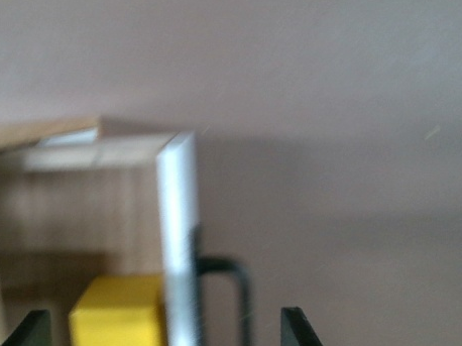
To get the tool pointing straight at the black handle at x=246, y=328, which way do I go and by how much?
Right 2.0 inches, down 2.5 inches
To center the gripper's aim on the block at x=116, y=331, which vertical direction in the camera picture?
Down
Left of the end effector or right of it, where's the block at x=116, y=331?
Left
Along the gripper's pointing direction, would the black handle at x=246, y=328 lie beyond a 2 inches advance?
Yes
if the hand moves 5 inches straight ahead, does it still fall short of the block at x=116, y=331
No
